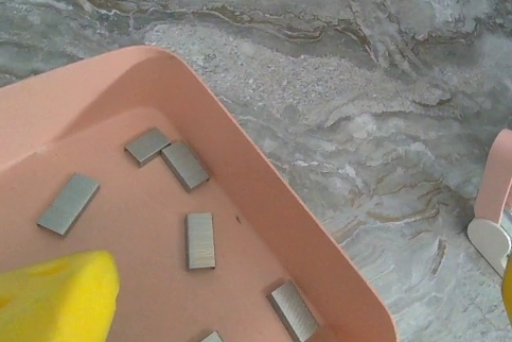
TCP lateral offset to the staples: 5.0cm to the left
